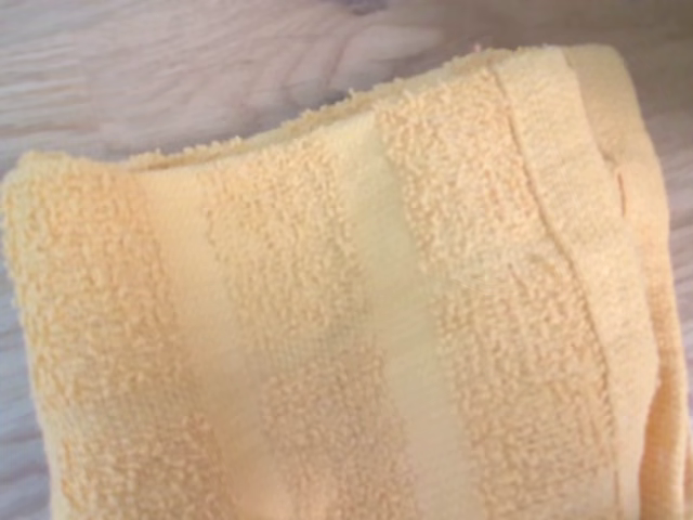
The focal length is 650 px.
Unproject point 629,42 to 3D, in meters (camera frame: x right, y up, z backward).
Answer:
(0.082, 0.066, -0.196)

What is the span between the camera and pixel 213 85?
0.182m

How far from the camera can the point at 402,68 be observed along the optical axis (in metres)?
0.186

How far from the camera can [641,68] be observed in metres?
0.197

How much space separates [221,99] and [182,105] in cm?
1.1

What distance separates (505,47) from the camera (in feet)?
0.631

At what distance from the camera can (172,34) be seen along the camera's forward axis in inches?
7.24

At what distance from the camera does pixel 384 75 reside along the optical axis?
18.5 cm

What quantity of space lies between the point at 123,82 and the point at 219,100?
0.086ft

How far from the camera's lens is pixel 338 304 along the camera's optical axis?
6.31 inches

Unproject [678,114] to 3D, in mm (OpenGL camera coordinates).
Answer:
(97, 45, -197)

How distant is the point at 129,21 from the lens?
18.3 centimetres

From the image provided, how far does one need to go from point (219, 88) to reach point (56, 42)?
0.150ft

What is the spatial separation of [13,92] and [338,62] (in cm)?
8.9

